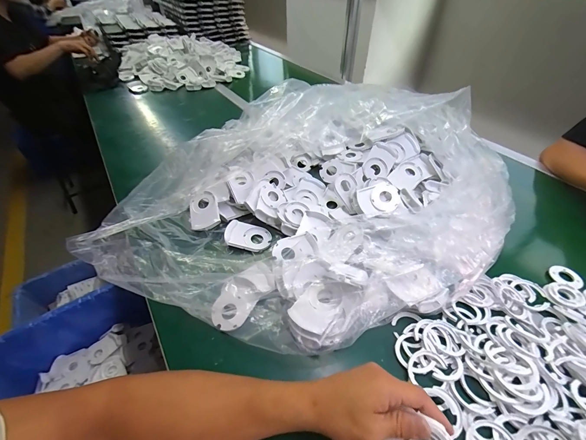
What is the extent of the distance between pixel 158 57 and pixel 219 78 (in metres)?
0.314

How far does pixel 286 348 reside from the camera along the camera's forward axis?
1.198 feet

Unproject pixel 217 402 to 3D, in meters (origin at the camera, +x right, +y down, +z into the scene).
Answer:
(-0.080, 0.192, 0.290)

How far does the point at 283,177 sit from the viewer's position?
59.4 cm

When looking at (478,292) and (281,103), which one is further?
(281,103)

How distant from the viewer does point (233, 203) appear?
57.2cm

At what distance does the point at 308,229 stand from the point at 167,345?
0.289m

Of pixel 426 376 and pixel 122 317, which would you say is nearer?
pixel 426 376

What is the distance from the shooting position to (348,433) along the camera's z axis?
10.07 inches

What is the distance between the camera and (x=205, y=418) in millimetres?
280

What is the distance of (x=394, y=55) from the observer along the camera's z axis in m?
1.511

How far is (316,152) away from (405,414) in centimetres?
51.1

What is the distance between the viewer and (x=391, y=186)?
529 millimetres

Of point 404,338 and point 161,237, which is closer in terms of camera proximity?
point 404,338

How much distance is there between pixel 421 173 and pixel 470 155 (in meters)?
0.094

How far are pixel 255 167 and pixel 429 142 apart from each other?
39.9cm

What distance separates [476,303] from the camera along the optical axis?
411 millimetres

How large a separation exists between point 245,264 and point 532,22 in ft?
6.016

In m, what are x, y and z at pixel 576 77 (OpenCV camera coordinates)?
(1.457, -0.734, 1.412)

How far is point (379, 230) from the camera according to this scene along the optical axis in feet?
1.523

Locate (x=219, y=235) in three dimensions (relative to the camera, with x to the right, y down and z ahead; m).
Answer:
(-0.141, 0.030, 0.529)

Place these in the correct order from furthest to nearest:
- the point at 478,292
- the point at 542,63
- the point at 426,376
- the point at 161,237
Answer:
1. the point at 542,63
2. the point at 161,237
3. the point at 478,292
4. the point at 426,376

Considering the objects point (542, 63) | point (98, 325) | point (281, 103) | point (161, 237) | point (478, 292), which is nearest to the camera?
point (478, 292)
